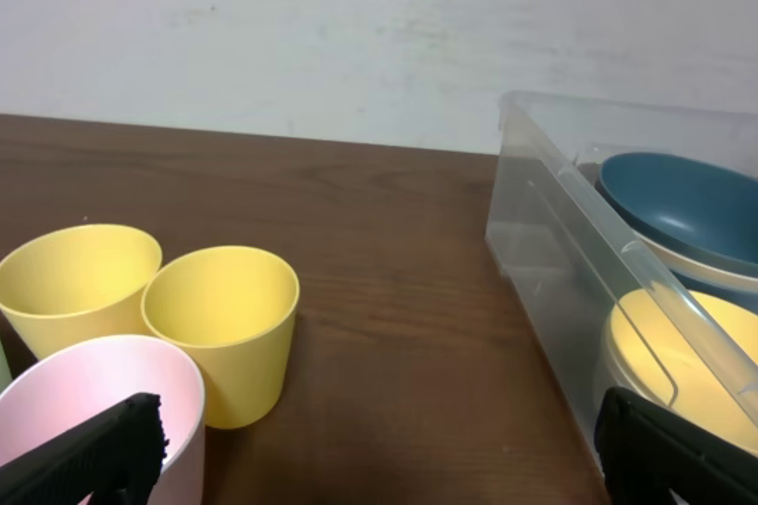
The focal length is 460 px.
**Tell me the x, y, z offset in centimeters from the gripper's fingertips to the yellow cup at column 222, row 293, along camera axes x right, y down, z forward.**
(-8.8, -0.9, 17.8)

